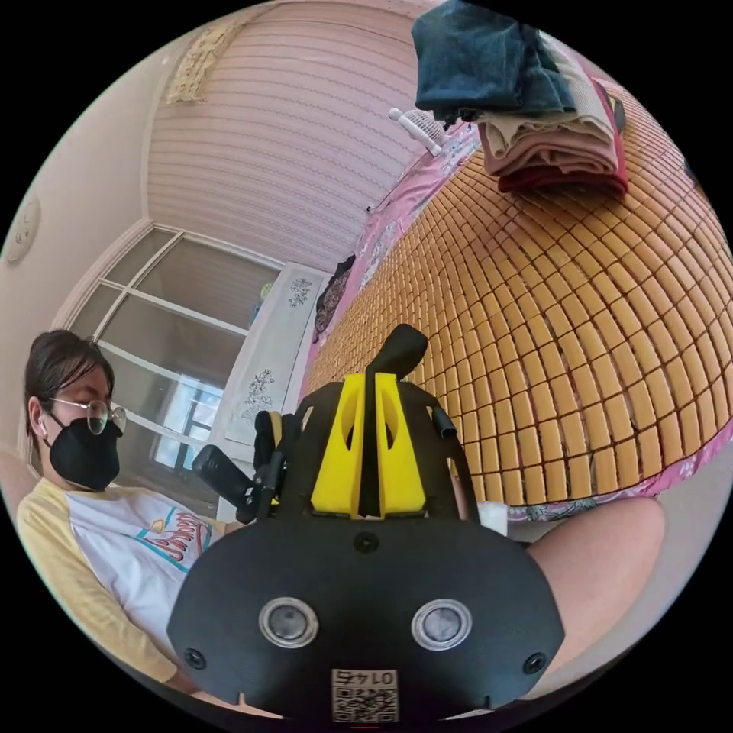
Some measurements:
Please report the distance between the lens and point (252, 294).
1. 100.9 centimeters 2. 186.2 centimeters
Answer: 2
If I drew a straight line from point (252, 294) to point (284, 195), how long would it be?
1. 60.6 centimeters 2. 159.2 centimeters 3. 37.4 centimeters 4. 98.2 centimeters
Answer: 4
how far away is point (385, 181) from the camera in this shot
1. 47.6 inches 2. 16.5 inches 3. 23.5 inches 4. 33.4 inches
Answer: 1
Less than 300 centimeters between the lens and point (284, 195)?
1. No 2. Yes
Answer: 2
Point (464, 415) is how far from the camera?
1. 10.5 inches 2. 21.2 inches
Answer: 1
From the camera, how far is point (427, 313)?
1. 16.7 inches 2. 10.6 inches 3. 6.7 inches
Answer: 1
